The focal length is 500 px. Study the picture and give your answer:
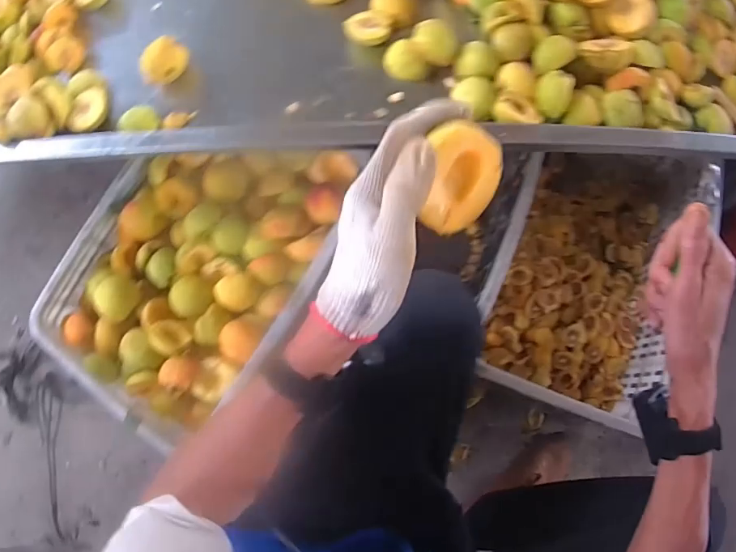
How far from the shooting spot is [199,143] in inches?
23.83

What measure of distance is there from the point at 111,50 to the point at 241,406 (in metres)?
0.641

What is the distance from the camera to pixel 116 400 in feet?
2.205

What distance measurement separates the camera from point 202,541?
1.080ft

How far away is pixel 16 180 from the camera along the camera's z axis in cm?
101.5

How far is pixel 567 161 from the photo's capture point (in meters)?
1.028

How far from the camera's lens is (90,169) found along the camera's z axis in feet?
3.356

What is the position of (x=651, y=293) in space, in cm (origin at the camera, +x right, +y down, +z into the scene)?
(23.1, 2.1, 35.6)

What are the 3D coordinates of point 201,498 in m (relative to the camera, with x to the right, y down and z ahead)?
(-0.123, 0.182, 0.353)

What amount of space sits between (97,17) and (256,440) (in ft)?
2.510

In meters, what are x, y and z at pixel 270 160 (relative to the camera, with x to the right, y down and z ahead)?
(-0.154, -0.185, 0.767)

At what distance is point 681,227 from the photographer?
312 mm

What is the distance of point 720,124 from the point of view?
580mm

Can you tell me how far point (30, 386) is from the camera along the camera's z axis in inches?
36.45
